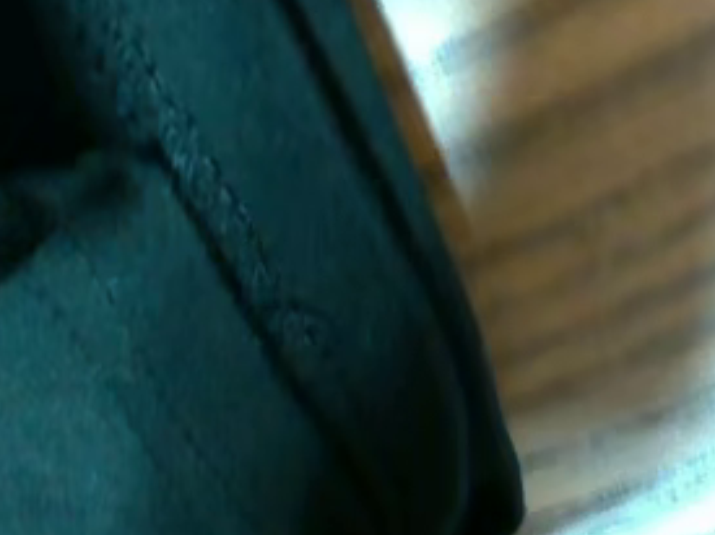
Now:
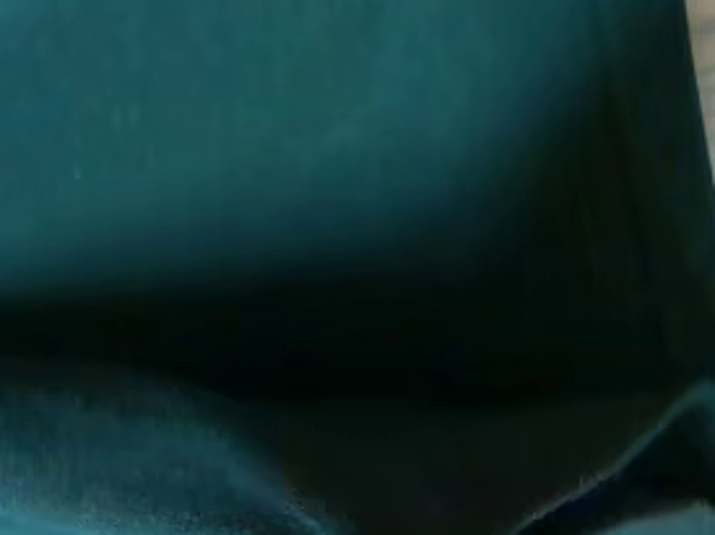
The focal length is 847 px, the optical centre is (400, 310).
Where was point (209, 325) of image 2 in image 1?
out of view
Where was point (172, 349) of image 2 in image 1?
out of view
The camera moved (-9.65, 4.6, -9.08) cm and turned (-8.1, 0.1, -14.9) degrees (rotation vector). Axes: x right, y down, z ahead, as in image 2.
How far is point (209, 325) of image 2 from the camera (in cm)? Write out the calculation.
Same point in image 1: out of view, so can't triangulate
Depth: about 24.8 cm
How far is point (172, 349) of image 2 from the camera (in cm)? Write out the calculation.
Same point in image 1: out of view, so can't triangulate
Depth: about 25.5 cm
